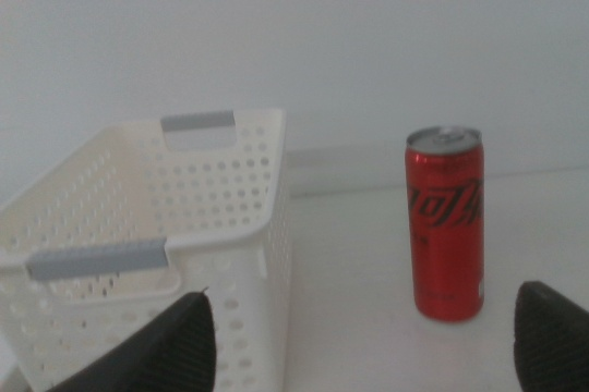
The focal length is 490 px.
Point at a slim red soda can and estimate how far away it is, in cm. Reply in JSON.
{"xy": [444, 147], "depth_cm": 31.8}
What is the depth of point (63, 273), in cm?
26.8
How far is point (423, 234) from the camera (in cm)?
35.2
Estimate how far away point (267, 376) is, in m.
0.330
